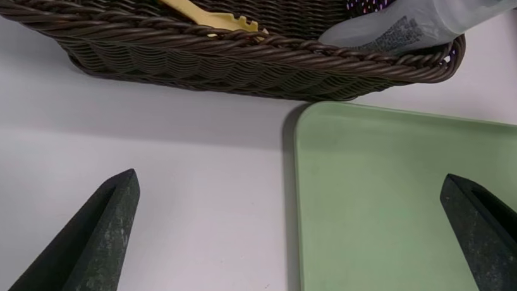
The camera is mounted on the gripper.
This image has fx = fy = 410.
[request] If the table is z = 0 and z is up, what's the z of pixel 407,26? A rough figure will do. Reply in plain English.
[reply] Measured up from the table, pixel 407,26 is at 10cm.
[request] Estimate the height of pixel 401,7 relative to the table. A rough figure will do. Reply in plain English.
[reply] Relative to the table, the height of pixel 401,7 is 11cm.
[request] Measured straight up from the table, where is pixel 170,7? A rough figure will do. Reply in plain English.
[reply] Pixel 170,7 is 2cm above the table.
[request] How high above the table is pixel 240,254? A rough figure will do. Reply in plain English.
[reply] Pixel 240,254 is 0cm above the table.
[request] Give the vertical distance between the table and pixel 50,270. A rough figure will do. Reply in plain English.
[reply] Measured up from the table, pixel 50,270 is at 19cm.
